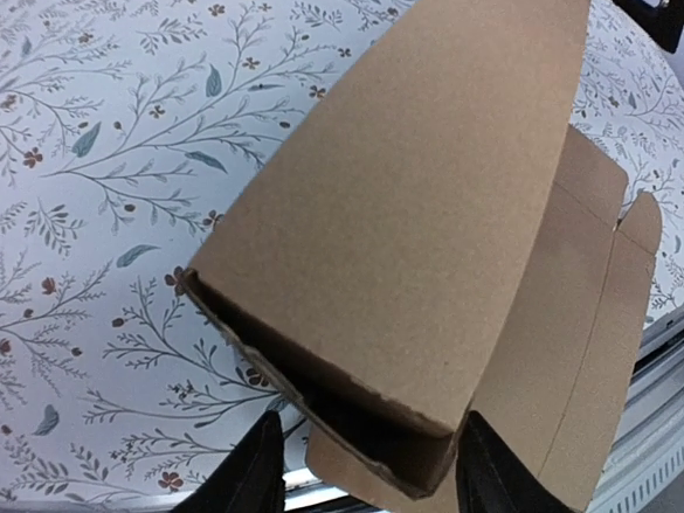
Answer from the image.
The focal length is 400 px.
(1) In gripper-forward terms, how far away is the cardboard at pixel (552,389) from the tips? In millimetres, please. Tell me briefly.
Solution: 124 millimetres more.
(2) In gripper-forward terms, how far away is the box at pixel (363,270) from the tips? In millimetres, please. Tell me briefly.
Solution: 7 millimetres more.
(3) Vertical offset of the box at pixel (363,270) w.r.t. gripper axis, gripper frame. In millimetres, please. Tell me briefly.
Solution: 45 millimetres up in the tool frame.
(4) How far is the box at pixel (363,270) laterally from where the fingertips are? In millimetres, please. Answer in a sentence.
Solution: That's 2 millimetres left.
(5) If I wanted my jaws lined up with the cardboard at pixel (552,389), how far would I slide sideways? In millimetres, please. Tell me briefly.
Solution: Approximately 135 millimetres right.
